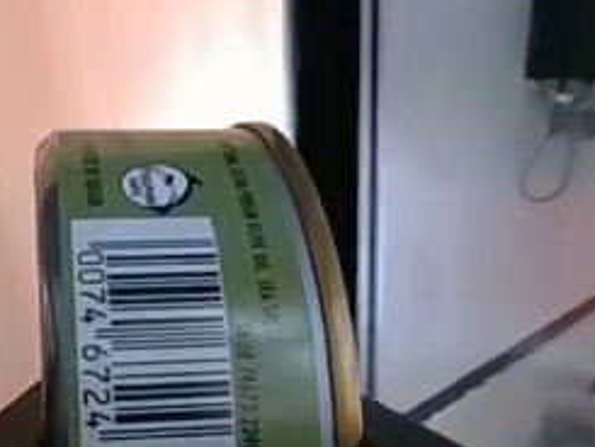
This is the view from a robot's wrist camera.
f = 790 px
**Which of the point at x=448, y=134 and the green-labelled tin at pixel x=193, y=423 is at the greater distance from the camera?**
point at x=448, y=134

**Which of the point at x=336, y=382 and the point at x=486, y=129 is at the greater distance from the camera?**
point at x=486, y=129

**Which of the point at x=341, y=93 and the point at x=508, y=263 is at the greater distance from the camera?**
point at x=508, y=263

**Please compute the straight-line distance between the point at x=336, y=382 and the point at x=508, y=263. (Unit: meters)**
2.78

